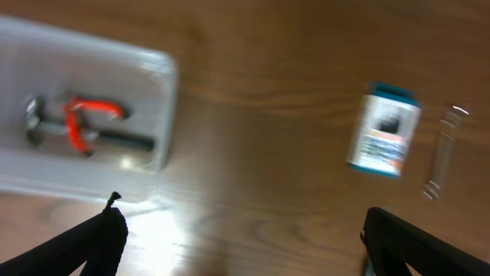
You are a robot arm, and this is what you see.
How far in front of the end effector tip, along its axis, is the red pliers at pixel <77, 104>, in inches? 11.1 in.
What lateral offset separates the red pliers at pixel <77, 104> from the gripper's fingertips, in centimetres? Left: 25.0 cm.
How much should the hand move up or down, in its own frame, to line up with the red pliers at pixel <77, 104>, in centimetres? Down: 3.8 cm.
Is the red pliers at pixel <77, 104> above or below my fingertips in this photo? Above.
